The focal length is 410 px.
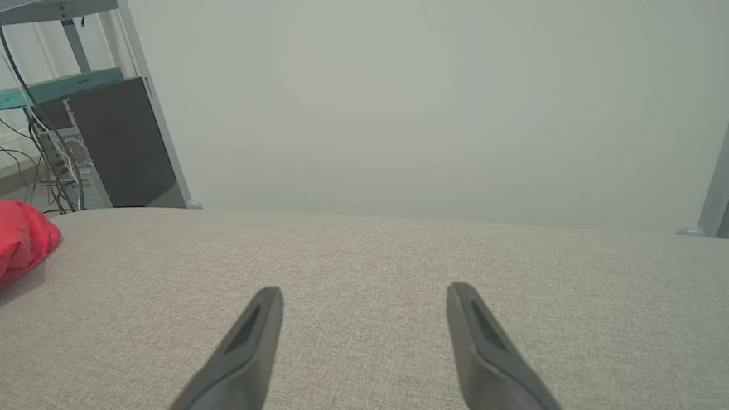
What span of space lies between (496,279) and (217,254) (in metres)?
0.24

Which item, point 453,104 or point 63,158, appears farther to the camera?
point 63,158

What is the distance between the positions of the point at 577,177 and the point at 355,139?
1.172 ft

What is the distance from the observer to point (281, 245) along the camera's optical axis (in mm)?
375

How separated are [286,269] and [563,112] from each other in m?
0.47

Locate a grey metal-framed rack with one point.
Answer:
(36, 12)

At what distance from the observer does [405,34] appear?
24.84 inches

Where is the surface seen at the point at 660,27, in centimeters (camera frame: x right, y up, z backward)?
(36.3, 21.7, -52.7)

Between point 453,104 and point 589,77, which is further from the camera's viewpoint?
point 453,104

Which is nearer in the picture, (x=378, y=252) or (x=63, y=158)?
(x=378, y=252)

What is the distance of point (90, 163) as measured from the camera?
4.535ft

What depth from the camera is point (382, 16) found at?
0.63 metres

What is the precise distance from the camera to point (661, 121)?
0.56 meters

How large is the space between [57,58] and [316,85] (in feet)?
7.81

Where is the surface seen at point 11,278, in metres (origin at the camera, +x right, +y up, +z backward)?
(-0.325, -0.067, -0.357)

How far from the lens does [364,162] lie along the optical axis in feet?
2.42

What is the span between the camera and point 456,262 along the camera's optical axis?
12.60 inches

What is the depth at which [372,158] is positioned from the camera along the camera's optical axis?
0.73m
